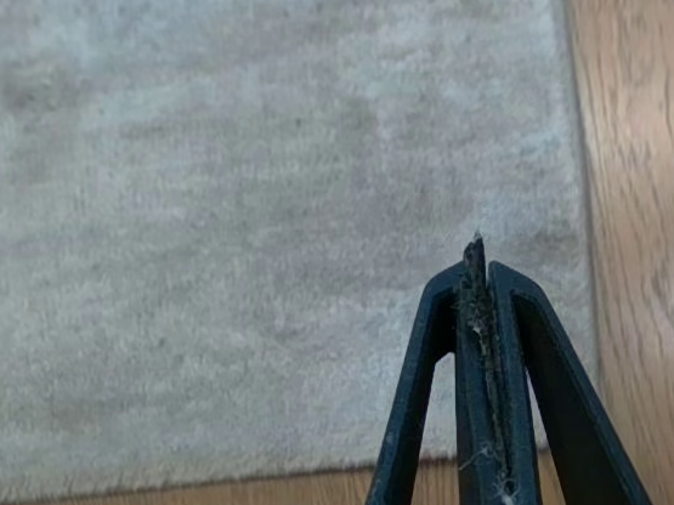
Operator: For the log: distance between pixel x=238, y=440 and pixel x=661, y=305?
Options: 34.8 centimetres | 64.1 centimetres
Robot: 34.8 centimetres
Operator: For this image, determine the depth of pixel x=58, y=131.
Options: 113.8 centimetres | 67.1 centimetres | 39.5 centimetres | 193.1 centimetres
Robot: 67.1 centimetres
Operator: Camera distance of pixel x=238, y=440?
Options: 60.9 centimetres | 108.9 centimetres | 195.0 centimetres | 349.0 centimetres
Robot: 60.9 centimetres
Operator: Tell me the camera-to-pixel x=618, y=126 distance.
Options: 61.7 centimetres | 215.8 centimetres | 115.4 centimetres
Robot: 61.7 centimetres
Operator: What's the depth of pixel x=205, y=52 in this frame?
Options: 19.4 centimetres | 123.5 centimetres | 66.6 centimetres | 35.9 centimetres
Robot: 66.6 centimetres
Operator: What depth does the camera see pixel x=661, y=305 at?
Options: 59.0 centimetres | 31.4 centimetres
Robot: 59.0 centimetres
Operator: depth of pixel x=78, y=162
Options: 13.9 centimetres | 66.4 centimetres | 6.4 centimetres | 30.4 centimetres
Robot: 66.4 centimetres
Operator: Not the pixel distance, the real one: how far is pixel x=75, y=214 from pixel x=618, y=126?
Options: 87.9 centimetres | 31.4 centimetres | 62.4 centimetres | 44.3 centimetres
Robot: 44.3 centimetres
